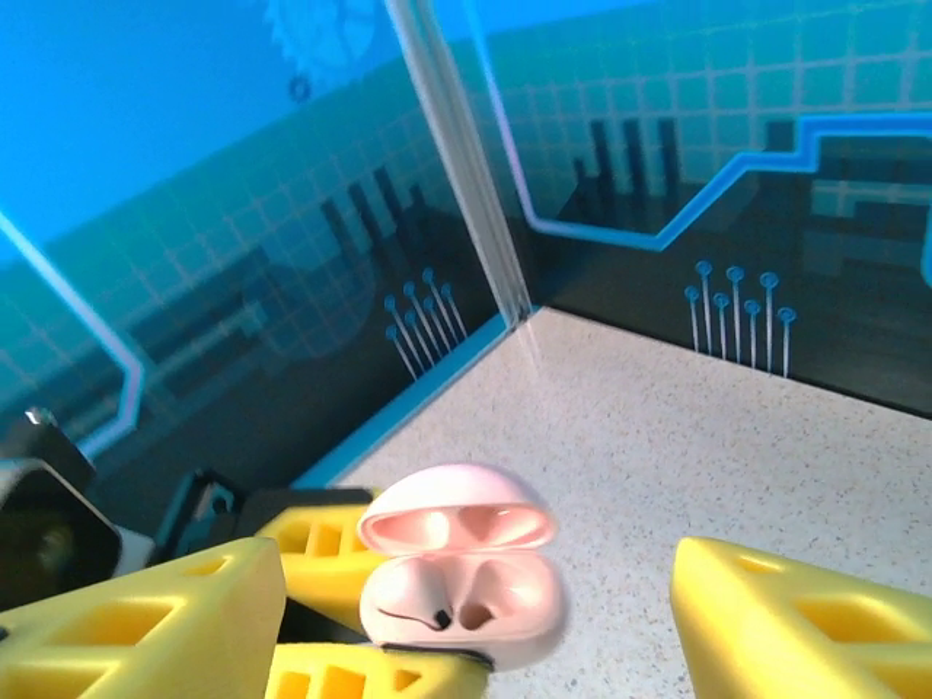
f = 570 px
How broad is the pink case at pixel [463, 527]?
Around 4.2 cm.
3.3 cm: is the earbud at pixel [412, 589] wider than that?
Nope.
the depth at the pink case at pixel [463, 527]?
Around 13.6 cm.
